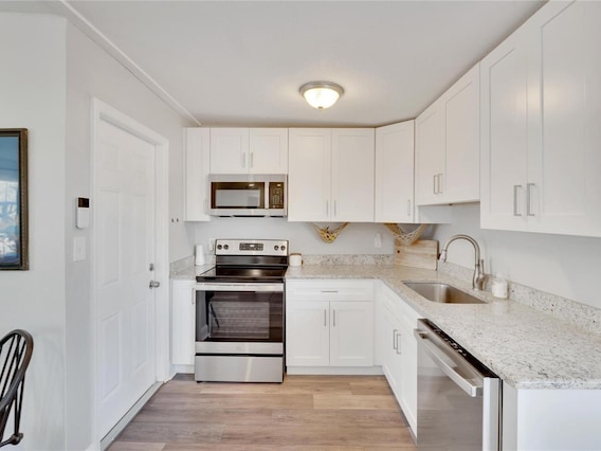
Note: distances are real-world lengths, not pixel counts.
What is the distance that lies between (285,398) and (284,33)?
2505mm

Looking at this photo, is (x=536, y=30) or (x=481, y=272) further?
(x=481, y=272)

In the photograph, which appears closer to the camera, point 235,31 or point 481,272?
point 235,31

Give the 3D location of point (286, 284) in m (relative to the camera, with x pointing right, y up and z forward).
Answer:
(-0.13, -0.52, 2.61)

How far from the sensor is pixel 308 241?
3.24m

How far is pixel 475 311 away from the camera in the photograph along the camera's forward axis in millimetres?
1564

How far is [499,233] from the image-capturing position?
1963 millimetres

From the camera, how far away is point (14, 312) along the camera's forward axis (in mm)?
1432

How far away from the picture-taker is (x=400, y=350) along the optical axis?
2.05 metres

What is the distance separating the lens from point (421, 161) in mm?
2465

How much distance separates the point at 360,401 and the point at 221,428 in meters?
1.04

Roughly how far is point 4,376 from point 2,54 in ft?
5.10

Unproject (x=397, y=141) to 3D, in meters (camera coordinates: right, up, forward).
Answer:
(0.91, 0.79, 2.73)

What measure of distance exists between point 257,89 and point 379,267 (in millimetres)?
2073

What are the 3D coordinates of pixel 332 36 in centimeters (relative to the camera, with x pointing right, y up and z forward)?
(17, 101, 156)

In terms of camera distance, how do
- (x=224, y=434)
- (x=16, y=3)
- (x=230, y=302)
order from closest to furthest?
(x=16, y=3) < (x=224, y=434) < (x=230, y=302)

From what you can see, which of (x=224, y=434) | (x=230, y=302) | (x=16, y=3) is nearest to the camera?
(x=16, y=3)

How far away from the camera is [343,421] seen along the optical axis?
205cm

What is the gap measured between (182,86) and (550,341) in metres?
2.63

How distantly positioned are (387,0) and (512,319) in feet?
5.37

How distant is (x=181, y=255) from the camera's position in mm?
2866

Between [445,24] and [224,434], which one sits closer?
[445,24]

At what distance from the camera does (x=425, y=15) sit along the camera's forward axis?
139cm
